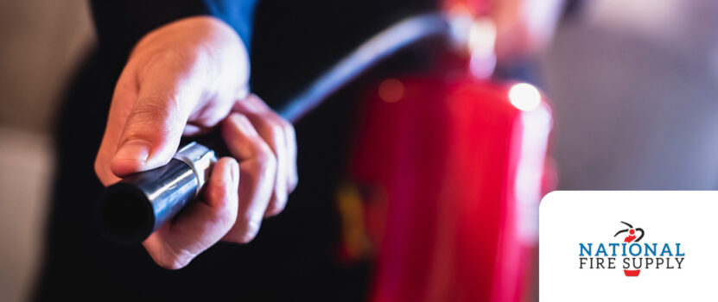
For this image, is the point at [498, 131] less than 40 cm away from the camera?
Nope

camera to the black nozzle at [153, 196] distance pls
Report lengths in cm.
34.6 cm

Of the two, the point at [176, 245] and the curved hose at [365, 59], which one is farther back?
The curved hose at [365, 59]

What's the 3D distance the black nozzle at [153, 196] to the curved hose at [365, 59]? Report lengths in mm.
350 mm

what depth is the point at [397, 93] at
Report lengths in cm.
74.4 cm

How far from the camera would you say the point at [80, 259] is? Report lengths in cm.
72.3 cm

